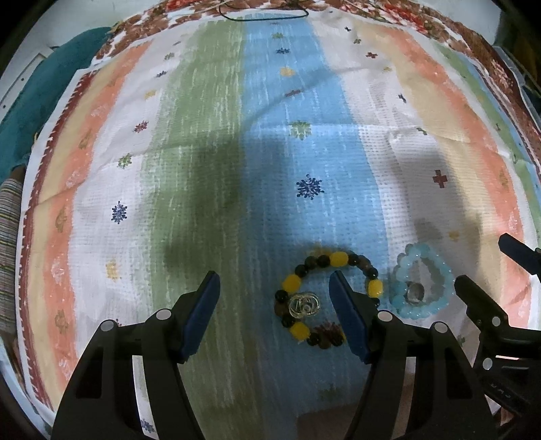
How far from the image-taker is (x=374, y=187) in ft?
0.535

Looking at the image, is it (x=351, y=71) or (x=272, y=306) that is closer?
(x=272, y=306)

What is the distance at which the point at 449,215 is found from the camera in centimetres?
15.2

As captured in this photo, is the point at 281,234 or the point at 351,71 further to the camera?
the point at 351,71

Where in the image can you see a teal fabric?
(44, 88)

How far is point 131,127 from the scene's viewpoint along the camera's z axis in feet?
0.649

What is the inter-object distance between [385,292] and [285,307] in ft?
0.265

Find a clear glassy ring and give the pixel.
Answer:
(304, 306)

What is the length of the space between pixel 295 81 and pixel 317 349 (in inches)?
10.65

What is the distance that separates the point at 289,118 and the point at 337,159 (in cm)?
6.2

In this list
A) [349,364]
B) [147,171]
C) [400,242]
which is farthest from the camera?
[147,171]

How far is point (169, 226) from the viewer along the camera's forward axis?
0.161 metres

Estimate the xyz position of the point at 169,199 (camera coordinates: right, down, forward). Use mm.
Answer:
(-93, -21, 168)

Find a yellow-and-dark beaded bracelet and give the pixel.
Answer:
(324,294)

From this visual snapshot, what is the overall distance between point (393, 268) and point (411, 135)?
144 millimetres

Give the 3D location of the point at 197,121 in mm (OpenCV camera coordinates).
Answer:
(-81, -108, 192)

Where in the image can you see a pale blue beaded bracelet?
(421,282)

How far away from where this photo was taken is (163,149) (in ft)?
0.600

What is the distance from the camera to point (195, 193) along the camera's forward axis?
170 mm

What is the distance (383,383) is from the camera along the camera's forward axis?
41 millimetres

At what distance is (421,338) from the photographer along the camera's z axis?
60 millimetres
